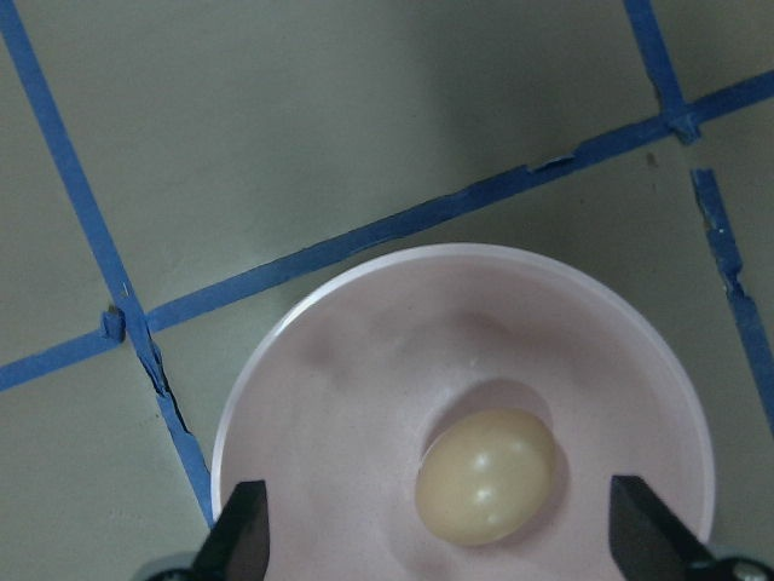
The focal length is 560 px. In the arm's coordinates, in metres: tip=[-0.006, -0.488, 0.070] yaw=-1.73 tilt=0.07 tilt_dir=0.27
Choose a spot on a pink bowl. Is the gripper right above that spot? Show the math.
Pink bowl: pixel (428, 335)
Spot straight below the gripper: (427, 428)
Gap right in the image ≈ 0.001 m
Gap up in the image ≈ 0.039 m
Image right, in the arm's axes = (cos(yaw), sin(yaw)) = (cos(-1.73), sin(-1.73)) = (-0.159, -0.987)
Image up, in the arm's axes = (-sin(yaw), cos(yaw)) = (0.987, -0.159)
Move = gap right · image right + gap up · image up = 0.001 · (-0.159, -0.987) + 0.039 · (0.987, -0.159) = (0.038, -0.007) m
Goal = tip + move = (-0.006, -0.488) + (0.038, -0.007) = (0.032, -0.495) m
Length of the move = √(0.038² + (-0.007)²) = 0.039 m
Lined up (within 0.02 m)? 0.039 ≥ 0.02, so no
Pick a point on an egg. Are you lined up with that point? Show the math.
Egg: pixel (485, 477)
Spot straight below the gripper: (427, 428)
Gap right in the image ≈ 0.020 m
Gap up in the image ≈ -0.009 m
Image right, in the arm's axes = (cos(yaw), sin(yaw)) = (cos(-1.73), sin(-1.73)) = (-0.159, -0.987)
Image up, in the arm's axes = (-sin(yaw), cos(yaw)) = (0.987, -0.159)
Move = gap right · image right + gap up · image up = 0.020 · (-0.159, -0.987) + (-0.009) · (0.987, -0.159) = (-0.012, -0.018) m
Goal = tip + move = (-0.006, -0.488) + (-0.012, -0.018) = (-0.018, -0.506) m
Length of the move = √((-0.012)² + (-0.018)²) = 0.022 m
Lined up (within 0.02 m)? 0.022 ≥ 0.02, so no
